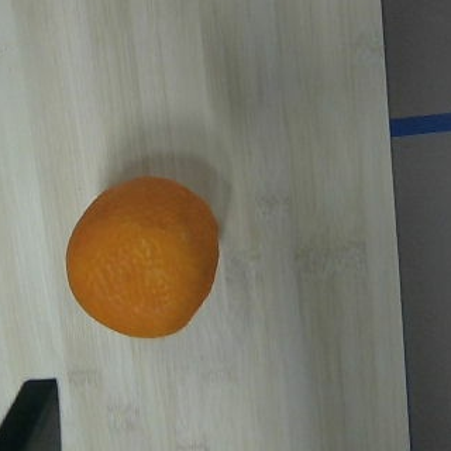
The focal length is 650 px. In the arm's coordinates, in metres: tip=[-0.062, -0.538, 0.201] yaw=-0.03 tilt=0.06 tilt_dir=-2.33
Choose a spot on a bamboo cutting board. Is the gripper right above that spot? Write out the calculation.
Bamboo cutting board: at (229, 79)
Going straight down, the gripper lands at: (241, 210)
Offset right in the image ≈ -0.006 m
Offset up in the image ≈ 0.071 m
Image right, in the arm's axes = (cos(yaw), sin(yaw)) = (cos(-0.03), sin(-0.03)) = (1.000, -0.030)
Image up, in the arm's axes = (-sin(yaw), cos(yaw)) = (0.030, 1.000)
Move = offset right * image right + offset up * image up = -0.006 * (1.000, -0.030) + 0.071 * (0.030, 1.000) = (-0.004, 0.071) m
Goal = tip + move = (-0.062, -0.538) + (-0.004, 0.071) = (-0.066, -0.467) m
Length of the move = sqrt((-0.004)^2 + 0.071^2) = 0.071 m
Lined up (within 0.02 m)? 0.071 >= 0.02, so no
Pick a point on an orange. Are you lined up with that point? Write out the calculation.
Orange: at (144, 243)
Going straight down, the gripper lands at: (241, 210)
Offset right in the image ≈ -0.043 m
Offset up in the image ≈ 0.003 m
Image right, in the arm's axes = (cos(yaw), sin(yaw)) = (cos(-0.03), sin(-0.03)) = (1.000, -0.030)
Image up, in the arm's axes = (-sin(yaw), cos(yaw)) = (0.030, 1.000)
Move = offset right * image right + offset up * image up = -0.043 * (1.000, -0.030) + 0.003 * (0.030, 1.000) = (-0.043, 0.004) m
Goal = tip + move = (-0.062, -0.538) + (-0.043, 0.004) = (-0.105, -0.534) m
Length of the move = sqrt((-0.043)^2 + 0.004^2) = 0.043 m
Lined up (within 0.02 m)? 0.043 >= 0.02, so no
